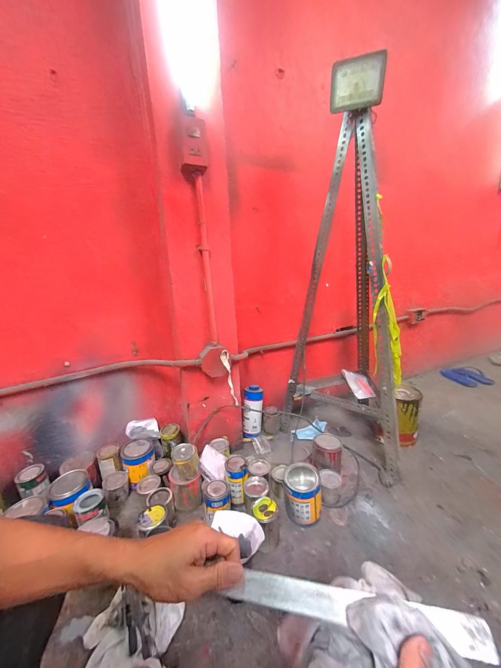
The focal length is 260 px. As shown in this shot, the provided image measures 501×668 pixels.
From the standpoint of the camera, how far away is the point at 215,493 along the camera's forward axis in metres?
0.688

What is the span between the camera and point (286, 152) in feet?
3.349

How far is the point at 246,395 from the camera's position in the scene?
107.7 centimetres

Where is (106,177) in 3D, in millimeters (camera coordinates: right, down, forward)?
(-432, -471, 778)

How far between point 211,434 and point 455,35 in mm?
2006

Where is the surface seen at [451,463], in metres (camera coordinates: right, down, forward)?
(0.706, 0.455, 0.908)

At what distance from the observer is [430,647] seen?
0.697 feet

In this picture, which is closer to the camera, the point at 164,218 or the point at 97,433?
the point at 164,218

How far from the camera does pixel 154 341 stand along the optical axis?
923 millimetres

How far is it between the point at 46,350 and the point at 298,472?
2.868 ft

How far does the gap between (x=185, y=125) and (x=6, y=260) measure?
24.58 inches

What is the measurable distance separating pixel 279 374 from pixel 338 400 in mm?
306

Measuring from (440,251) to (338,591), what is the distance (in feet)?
5.409

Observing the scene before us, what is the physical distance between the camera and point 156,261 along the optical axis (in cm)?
88.9

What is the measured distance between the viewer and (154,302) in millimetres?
915

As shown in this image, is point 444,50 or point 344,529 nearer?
point 344,529

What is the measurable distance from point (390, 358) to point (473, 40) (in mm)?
1561

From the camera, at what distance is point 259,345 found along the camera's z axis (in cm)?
110.1

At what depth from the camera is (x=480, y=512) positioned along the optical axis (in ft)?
2.396

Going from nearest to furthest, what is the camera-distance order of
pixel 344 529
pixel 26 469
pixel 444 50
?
pixel 344 529, pixel 26 469, pixel 444 50

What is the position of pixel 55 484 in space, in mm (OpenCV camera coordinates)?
(-556, 430, 739)

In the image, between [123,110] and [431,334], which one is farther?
[431,334]

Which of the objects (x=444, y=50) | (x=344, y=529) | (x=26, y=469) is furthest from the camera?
(x=444, y=50)
